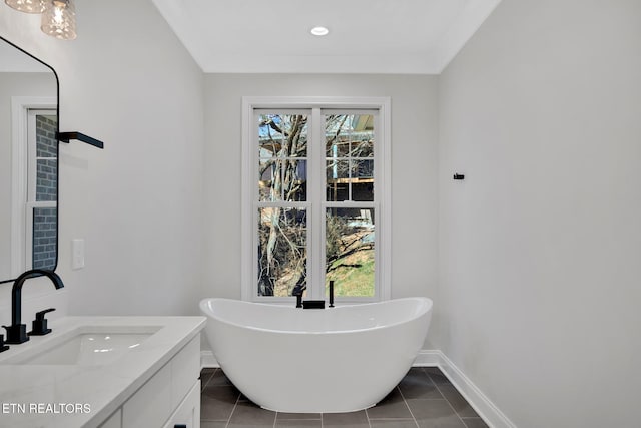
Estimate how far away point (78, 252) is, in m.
1.648
